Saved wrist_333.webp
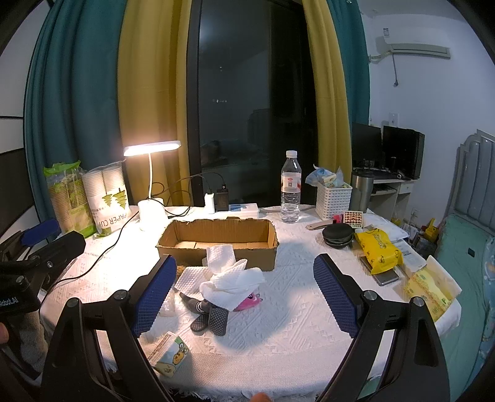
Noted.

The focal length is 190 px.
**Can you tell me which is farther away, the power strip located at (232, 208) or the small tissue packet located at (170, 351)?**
power strip

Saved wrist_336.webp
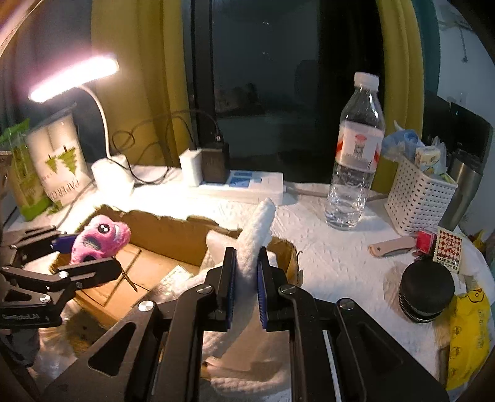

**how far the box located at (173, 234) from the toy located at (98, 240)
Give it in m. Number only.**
0.090

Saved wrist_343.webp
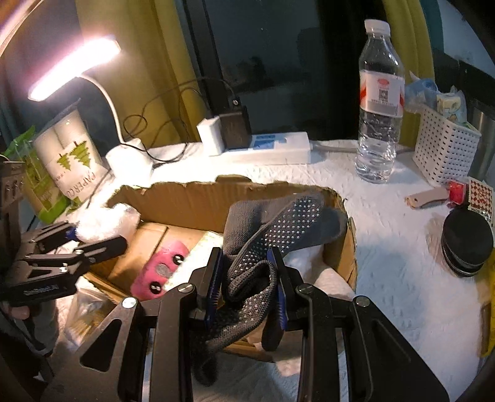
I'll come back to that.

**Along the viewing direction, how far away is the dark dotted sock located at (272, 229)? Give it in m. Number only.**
0.128

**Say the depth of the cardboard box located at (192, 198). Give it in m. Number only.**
0.195

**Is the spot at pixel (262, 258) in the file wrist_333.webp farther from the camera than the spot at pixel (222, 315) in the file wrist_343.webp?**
yes

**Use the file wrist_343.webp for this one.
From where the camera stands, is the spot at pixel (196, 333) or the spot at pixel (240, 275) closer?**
spot at pixel (196, 333)

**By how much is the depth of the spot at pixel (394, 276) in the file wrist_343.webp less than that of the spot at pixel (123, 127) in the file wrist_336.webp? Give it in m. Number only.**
0.298

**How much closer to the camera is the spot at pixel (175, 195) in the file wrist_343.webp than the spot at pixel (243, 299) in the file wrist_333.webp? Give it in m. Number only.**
0.088

